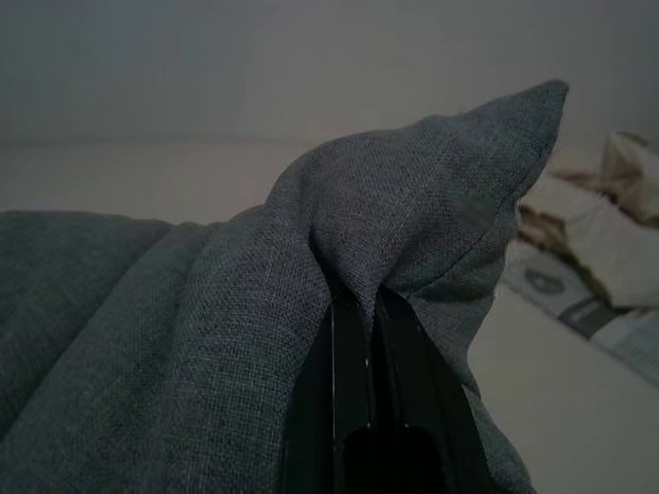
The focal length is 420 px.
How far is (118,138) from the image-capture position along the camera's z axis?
0.858 metres

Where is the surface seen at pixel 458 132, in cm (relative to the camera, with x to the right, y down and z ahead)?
(3.8, -3.1, 12.2)

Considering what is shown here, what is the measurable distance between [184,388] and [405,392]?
0.140ft

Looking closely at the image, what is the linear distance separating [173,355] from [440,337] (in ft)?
0.244

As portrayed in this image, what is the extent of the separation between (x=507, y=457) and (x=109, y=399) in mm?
92

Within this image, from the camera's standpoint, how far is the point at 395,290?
110mm

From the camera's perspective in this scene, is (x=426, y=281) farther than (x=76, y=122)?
No

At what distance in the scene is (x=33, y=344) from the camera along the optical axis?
0.395 ft

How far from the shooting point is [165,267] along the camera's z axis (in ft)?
0.423

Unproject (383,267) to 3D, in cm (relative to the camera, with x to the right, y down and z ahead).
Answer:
(1.4, 0.7, 10.1)

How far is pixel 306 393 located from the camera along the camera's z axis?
7.0cm

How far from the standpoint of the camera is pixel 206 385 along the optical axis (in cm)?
8.1

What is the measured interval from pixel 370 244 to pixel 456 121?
0.176 ft

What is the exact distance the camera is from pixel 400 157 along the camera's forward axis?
117mm

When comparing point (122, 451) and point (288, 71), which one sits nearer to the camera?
point (122, 451)

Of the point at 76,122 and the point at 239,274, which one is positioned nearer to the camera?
the point at 239,274

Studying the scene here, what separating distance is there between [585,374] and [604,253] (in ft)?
0.664

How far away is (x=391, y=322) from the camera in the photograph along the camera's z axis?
0.087m

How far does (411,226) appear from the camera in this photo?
10.6cm

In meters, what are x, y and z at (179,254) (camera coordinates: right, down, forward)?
(-0.046, 0.005, 0.133)

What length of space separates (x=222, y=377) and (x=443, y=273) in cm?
6.5

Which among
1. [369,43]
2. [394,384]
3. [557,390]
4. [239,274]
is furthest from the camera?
[369,43]

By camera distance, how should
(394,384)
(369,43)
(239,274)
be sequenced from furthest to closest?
(369,43) → (239,274) → (394,384)
